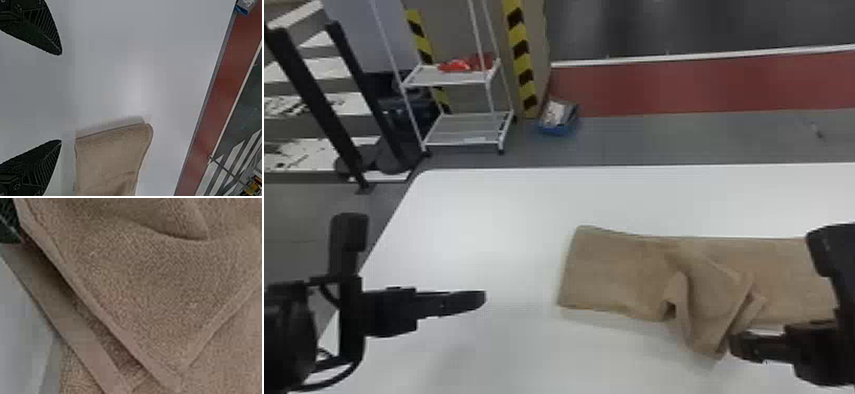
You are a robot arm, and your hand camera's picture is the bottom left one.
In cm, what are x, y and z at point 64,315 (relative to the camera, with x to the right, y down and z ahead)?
(-4.1, 1.3, 23.8)

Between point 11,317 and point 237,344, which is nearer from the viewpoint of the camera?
point 11,317

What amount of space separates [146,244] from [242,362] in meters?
0.123

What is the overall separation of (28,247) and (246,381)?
189 mm

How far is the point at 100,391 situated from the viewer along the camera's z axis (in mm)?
240

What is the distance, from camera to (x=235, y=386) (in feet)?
0.915

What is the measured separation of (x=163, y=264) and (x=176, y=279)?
1.5 cm

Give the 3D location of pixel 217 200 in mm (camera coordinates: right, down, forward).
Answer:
(68, -74, 287)

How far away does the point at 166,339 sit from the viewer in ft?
0.840

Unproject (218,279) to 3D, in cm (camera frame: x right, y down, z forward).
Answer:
(6.3, -1.1, 26.0)

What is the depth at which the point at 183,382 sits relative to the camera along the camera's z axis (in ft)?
0.833

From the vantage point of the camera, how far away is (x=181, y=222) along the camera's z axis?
10.06 inches

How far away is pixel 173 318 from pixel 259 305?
0.265 ft

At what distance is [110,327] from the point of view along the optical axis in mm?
233

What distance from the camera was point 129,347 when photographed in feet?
0.778

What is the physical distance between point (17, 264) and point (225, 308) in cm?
14.7

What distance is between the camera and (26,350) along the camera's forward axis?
233mm

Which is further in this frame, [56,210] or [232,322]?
[232,322]

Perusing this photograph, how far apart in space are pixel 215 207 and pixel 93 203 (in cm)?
9.6

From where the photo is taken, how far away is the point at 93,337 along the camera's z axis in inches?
9.40

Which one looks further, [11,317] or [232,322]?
[232,322]
